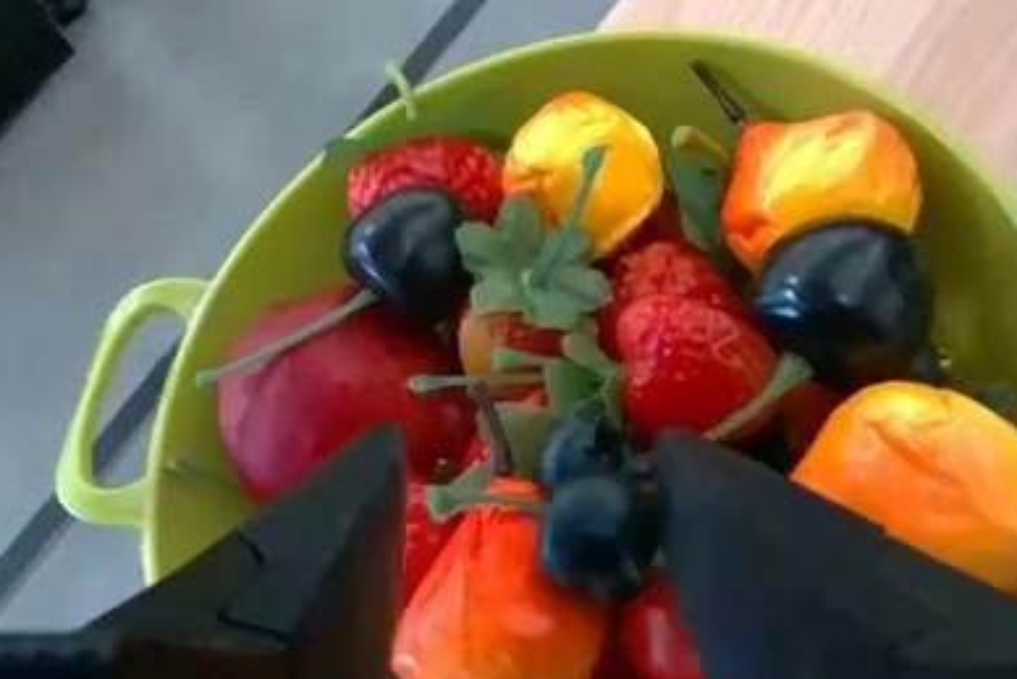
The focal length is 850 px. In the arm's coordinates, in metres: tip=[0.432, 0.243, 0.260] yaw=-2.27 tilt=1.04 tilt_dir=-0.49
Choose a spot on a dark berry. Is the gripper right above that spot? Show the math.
Dark berry: pixel (601, 528)
Spot straight below the gripper: (553, 491)
Gap right in the image ≈ 0.006 m
Gap up in the image ≈ -0.005 m
Image right, in the arm's axes = (cos(yaw), sin(yaw)) = (cos(-2.27), sin(-2.27)) = (-0.644, -0.765)
Image up, in the arm's axes = (-sin(yaw), cos(yaw)) = (0.765, -0.644)
Move = gap right * image right + gap up * image up = 0.006 * (-0.644, -0.765) + (-0.005) * (0.765, -0.644) = (-0.008, -0.001) m
New position = tip + move = (0.432, 0.243) + (-0.008, -0.001) = (0.424, 0.242) m
Length of the move = sqrt((-0.008)^2 + (-0.001)^2) = 0.008 m
Lined up (within 0.02 m)? 0.008 < 0.02, so yes
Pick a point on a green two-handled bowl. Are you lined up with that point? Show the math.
Green two-handled bowl: pixel (266, 281)
Spot straight below the gripper: (553, 491)
Gap right in the image ≈ -0.060 m
Gap up in the image ≈ 0.062 m
Image right, in the arm's axes = (cos(yaw), sin(yaw)) = (cos(-2.27), sin(-2.27)) = (-0.644, -0.765)
Image up, in the arm's axes = (-sin(yaw), cos(yaw)) = (0.765, -0.644)
Move = gap right * image right + gap up * image up = -0.060 * (-0.644, -0.765) + 0.062 * (0.765, -0.644) = (0.086, 0.006) m
New position = tip + move = (0.432, 0.243) + (0.086, 0.006) = (0.518, 0.249) m
Length of the move = sqrt(0.086^2 + 0.006^2) = 0.086 m
Lined up (within 0.02 m)? 0.086 >= 0.02, so no
